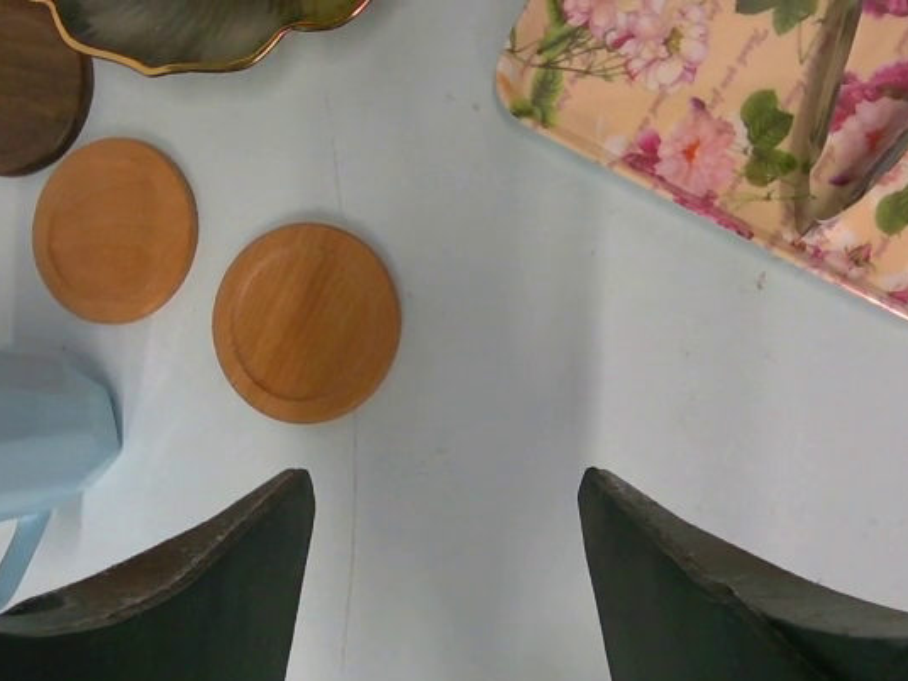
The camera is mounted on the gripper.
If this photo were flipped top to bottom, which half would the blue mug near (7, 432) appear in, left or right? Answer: left
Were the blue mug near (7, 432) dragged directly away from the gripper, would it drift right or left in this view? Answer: left
